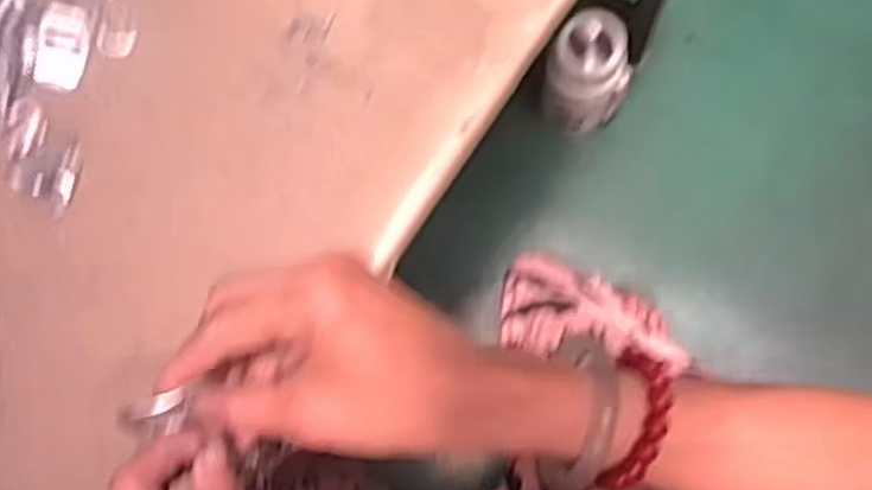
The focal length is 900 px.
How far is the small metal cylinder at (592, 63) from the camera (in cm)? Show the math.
Opposite edges: (586, 8), (586, 132)
Physical size ≈ 16.4 cm
Apparent size = 132 - 8 = 124 px
Depth = focal length · physical size / apparent size = 900 · 16.4 / 124 = 119.0 cm
